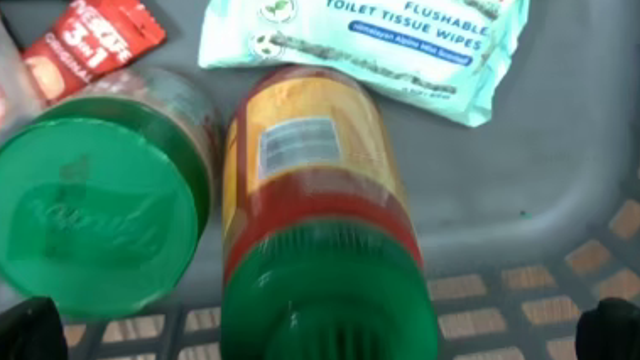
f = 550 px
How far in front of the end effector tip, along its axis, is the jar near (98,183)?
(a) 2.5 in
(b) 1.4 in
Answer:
a
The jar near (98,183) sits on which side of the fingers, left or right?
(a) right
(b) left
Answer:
b
